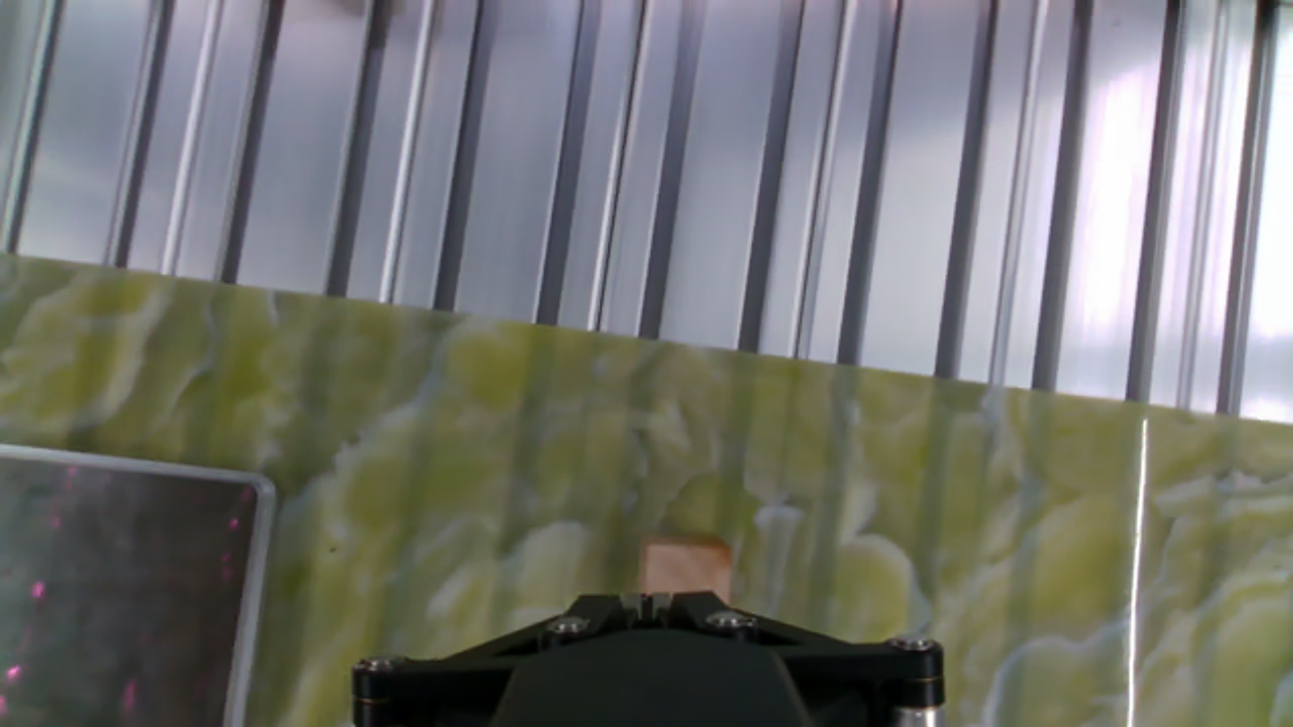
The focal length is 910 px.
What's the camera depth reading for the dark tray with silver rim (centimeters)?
31.9 cm

